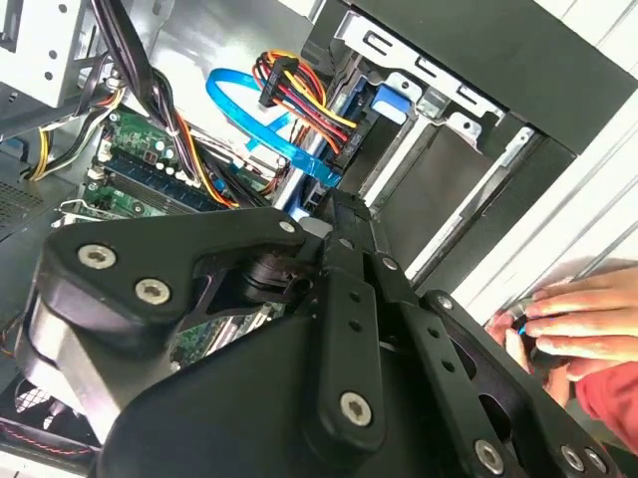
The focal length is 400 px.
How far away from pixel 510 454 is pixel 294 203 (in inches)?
6.51

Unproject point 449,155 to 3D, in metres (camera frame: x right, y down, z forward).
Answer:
(0.094, -0.058, 0.281)

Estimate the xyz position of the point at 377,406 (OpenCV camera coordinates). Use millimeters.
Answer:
(10, 28, 65)

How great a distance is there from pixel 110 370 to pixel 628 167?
0.443 m

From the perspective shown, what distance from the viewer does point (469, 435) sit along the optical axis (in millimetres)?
67

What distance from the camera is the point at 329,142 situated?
19.9cm

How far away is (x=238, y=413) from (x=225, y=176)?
254 mm

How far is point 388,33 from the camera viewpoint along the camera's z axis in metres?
0.159

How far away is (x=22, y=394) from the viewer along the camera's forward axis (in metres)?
0.331

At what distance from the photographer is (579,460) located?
0.253ft

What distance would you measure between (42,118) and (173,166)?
0.381 ft

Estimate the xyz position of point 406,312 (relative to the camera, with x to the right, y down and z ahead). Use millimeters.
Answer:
(22, 19, 100)

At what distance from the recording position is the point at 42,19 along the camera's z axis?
16.5cm

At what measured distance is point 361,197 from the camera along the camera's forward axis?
0.691 feet

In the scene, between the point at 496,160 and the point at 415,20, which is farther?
the point at 496,160

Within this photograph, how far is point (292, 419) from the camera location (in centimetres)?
6.3

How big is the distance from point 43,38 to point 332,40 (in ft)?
0.407

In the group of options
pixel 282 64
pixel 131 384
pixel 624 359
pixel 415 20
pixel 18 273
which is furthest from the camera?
pixel 624 359

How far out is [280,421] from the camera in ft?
0.205

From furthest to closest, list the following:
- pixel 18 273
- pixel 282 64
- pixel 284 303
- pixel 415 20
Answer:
pixel 18 273, pixel 282 64, pixel 415 20, pixel 284 303

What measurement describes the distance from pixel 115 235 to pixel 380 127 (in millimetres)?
147

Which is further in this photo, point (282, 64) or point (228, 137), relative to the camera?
point (228, 137)
